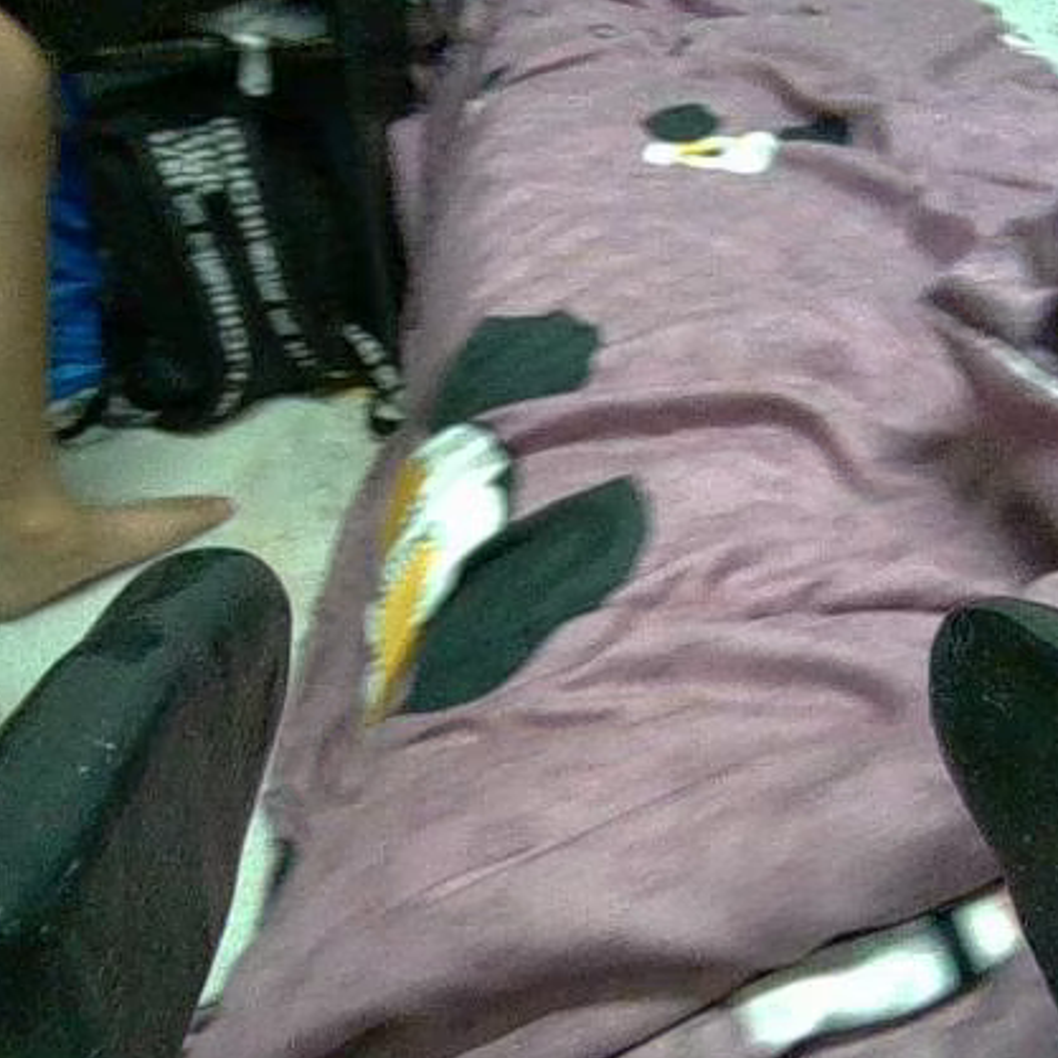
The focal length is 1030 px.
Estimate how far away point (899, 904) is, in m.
0.193
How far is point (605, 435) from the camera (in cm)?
39.1
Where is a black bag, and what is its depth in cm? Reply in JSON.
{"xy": [219, 211], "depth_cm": 107.5}
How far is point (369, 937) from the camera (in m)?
0.224
